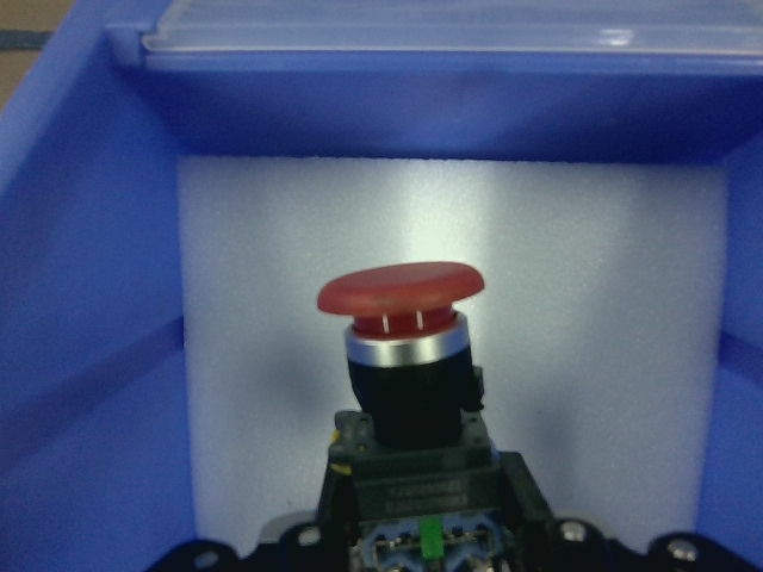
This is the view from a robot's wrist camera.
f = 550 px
[INFO] the red-capped button actual length: 3.9 centimeters
[INFO] distance camera to the red-capped button: 12.9 centimeters
